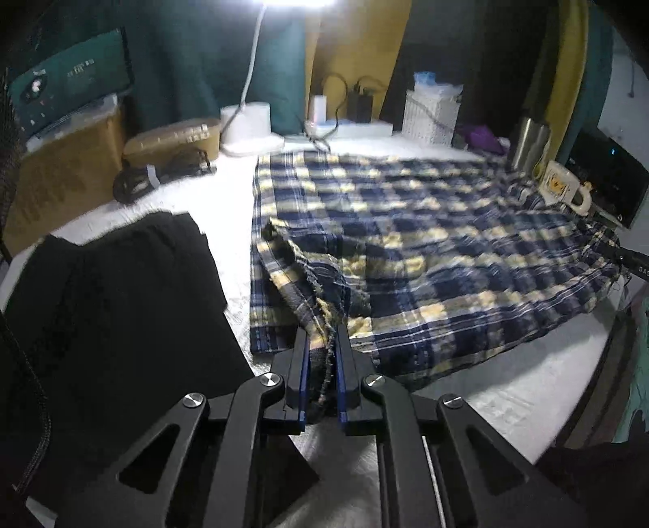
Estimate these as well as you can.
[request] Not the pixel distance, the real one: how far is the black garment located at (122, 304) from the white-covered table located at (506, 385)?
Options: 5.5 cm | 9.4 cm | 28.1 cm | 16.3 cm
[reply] 28.1 cm
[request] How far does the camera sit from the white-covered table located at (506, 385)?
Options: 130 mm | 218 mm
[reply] 130 mm
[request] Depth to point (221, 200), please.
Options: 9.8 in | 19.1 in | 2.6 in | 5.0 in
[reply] 9.8 in
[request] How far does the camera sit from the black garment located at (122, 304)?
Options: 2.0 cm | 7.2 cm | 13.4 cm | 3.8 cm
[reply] 13.4 cm
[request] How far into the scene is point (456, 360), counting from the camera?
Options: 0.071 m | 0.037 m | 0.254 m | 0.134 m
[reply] 0.134 m
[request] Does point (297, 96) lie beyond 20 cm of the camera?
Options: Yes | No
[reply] Yes
